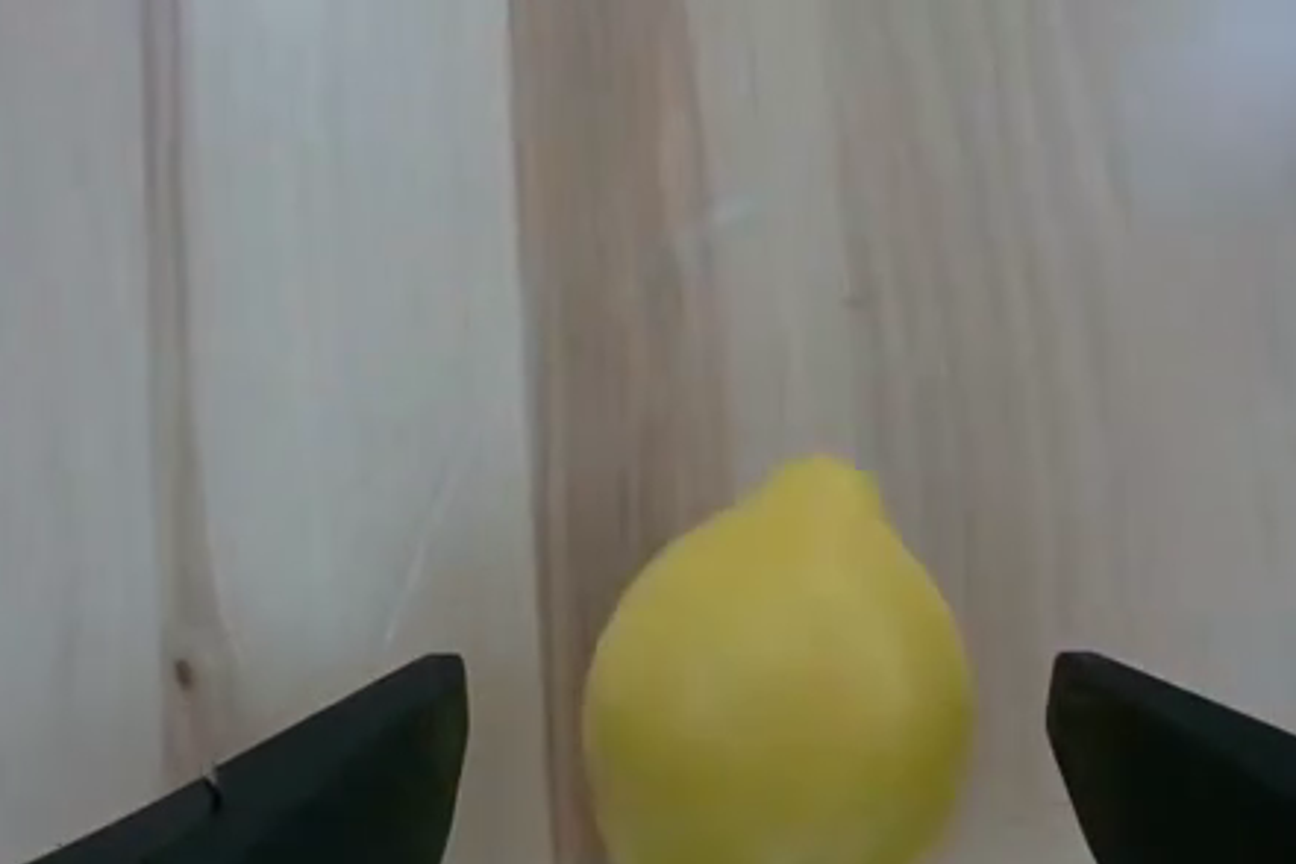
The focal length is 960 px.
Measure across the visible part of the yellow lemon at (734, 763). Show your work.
Real size: about 4.7 cm
Endpoints: (609, 848), (950, 618)
Size in the image = sqrt((950 - 609)^2 + (848 - 618)^2) = 411 px
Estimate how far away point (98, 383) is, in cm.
11.7
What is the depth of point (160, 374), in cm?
11.9
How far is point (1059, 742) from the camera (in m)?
0.10
